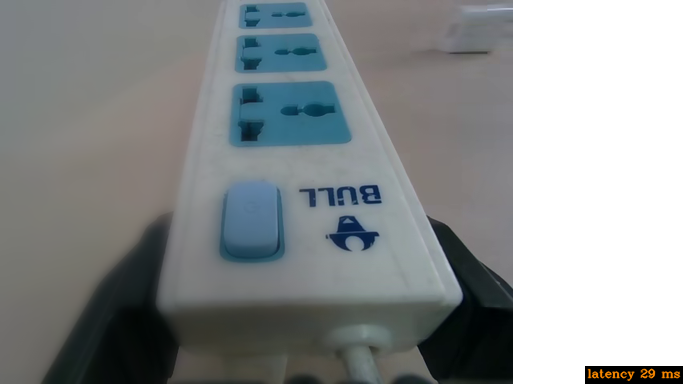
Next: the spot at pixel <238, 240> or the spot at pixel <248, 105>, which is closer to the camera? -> the spot at pixel <238, 240>
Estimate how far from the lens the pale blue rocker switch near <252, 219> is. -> roughly 2.5 inches
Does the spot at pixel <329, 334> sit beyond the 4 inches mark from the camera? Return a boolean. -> false
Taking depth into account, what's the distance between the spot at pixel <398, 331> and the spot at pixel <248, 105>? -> roughly 2.8 inches
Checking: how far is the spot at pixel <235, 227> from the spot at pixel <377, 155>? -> roughly 1.6 inches
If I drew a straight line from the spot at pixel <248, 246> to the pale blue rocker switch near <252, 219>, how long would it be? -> roughly 0.2 inches
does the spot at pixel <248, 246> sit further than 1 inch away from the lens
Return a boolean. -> true
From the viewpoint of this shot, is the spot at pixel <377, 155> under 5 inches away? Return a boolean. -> true
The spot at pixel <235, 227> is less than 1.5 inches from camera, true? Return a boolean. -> false
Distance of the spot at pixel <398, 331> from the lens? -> roughly 2.6 inches
